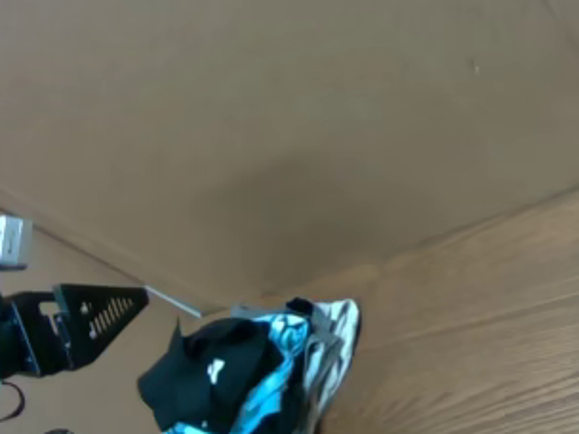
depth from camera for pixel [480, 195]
83.2 cm
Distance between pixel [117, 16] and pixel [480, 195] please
50.3 cm
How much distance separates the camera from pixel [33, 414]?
108.5 cm
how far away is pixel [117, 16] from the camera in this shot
71.6 cm
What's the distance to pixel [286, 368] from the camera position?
84.8 cm
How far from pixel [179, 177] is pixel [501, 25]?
50.3 cm
